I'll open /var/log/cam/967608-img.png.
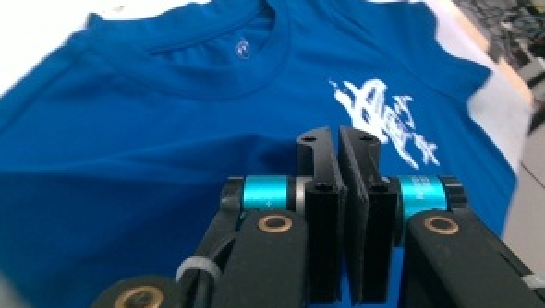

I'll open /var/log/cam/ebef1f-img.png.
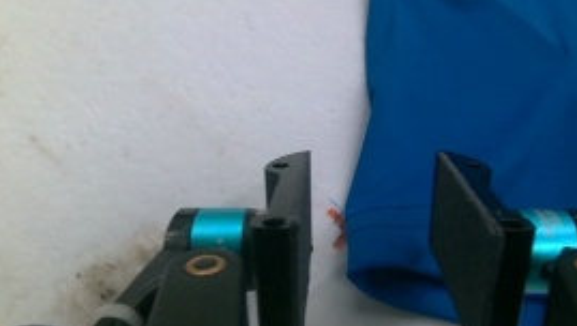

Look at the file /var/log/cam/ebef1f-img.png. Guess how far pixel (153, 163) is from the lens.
126 mm

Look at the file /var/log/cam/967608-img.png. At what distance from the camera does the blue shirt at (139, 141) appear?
177 mm

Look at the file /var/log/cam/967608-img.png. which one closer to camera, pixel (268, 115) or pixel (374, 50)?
pixel (268, 115)

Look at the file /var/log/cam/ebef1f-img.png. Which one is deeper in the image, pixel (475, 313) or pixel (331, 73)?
pixel (331, 73)

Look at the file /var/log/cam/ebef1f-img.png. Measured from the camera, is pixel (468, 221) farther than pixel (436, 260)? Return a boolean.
false

